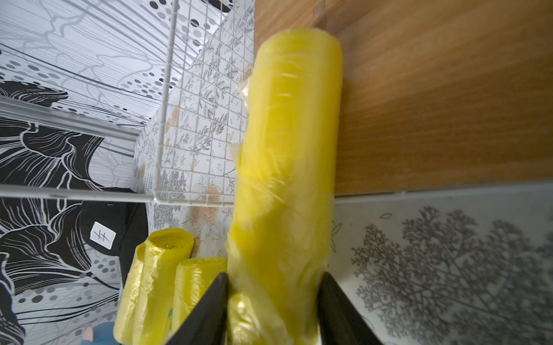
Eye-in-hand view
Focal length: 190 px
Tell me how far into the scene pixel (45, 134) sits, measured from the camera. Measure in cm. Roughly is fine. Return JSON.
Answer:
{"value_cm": 52}
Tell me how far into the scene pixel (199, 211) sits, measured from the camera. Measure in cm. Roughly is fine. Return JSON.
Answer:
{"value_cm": 25}
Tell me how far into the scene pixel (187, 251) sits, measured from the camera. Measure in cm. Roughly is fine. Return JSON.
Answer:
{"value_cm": 24}
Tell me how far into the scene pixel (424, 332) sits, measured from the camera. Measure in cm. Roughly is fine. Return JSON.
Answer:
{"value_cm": 9}
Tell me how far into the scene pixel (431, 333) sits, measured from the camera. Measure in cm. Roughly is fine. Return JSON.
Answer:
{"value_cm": 8}
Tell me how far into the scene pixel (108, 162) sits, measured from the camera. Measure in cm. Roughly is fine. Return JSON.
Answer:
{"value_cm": 60}
